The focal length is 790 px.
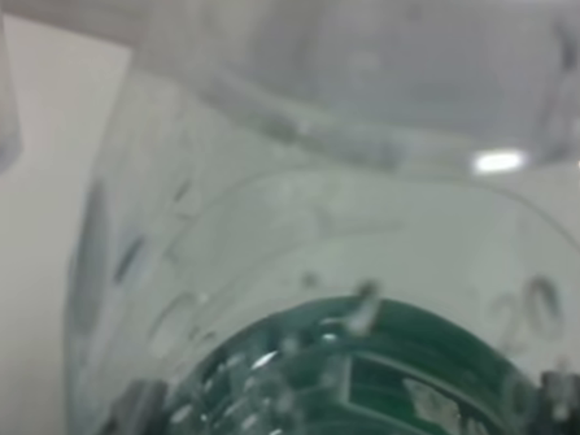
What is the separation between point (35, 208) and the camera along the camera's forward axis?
305 mm

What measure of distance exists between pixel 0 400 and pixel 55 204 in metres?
0.092

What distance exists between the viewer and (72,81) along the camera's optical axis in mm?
375

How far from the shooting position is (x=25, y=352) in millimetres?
252

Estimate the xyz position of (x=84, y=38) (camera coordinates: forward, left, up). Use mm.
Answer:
(406, 101, 89)

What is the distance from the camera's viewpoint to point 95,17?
1.365 feet

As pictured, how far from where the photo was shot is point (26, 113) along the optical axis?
352 mm

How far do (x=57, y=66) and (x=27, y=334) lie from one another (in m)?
0.167

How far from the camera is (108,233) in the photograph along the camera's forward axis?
0.289 metres

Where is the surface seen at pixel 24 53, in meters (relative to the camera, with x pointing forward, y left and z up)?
(0.389, 0.125, 0.077)

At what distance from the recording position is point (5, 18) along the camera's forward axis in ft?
1.361

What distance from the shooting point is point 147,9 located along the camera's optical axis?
1.345 feet

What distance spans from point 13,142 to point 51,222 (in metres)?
0.047

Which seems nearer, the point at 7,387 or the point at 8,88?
the point at 7,387
